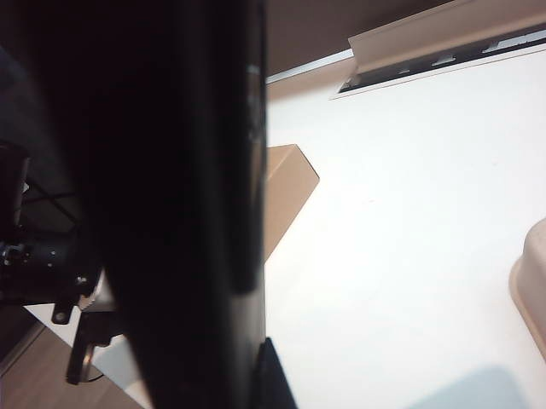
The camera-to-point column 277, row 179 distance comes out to 479 mm.
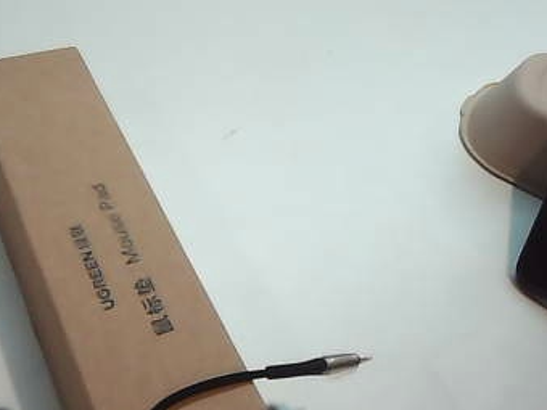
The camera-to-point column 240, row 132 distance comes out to 496 mm.
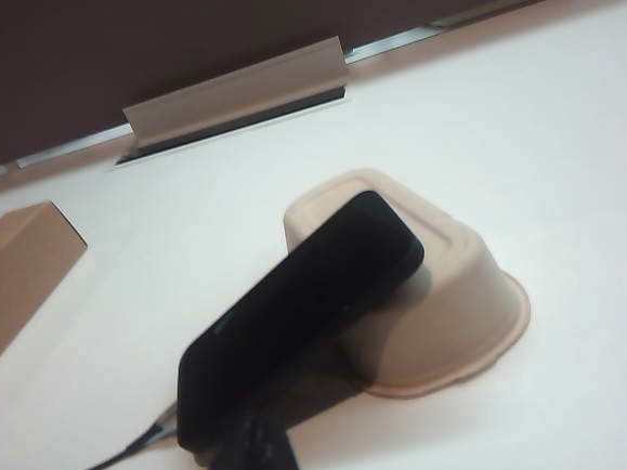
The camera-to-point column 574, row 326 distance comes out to 254 mm.
